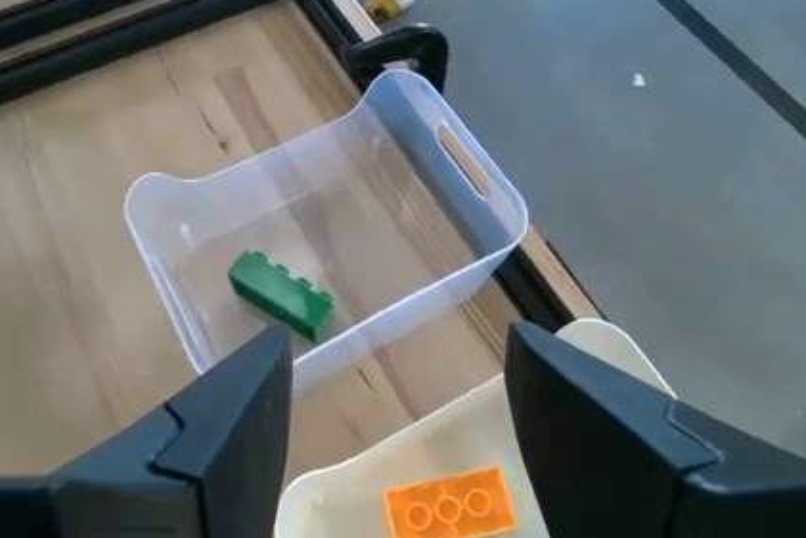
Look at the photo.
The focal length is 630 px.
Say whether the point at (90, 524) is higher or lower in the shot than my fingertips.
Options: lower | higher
lower
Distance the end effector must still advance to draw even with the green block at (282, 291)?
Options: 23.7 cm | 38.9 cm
23.7 cm
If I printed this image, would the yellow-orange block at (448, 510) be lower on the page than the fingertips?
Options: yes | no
yes
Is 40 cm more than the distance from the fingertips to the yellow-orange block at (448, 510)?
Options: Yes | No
Yes
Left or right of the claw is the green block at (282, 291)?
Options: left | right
left
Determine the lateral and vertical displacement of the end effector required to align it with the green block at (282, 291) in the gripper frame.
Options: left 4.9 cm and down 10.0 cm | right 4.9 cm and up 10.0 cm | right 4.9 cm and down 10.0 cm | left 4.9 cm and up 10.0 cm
left 4.9 cm and down 10.0 cm
